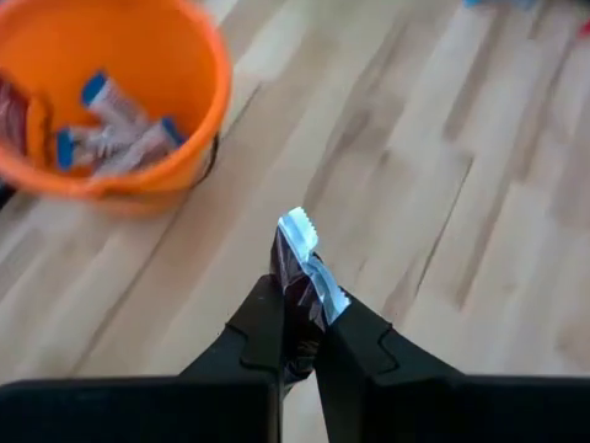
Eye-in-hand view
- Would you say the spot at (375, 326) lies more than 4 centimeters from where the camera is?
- Yes.
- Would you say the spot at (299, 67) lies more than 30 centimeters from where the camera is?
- Yes.
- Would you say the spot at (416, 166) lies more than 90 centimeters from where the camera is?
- No.
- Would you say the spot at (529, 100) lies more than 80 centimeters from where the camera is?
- No.
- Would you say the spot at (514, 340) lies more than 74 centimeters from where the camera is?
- No.
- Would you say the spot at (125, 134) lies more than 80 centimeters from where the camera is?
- No.
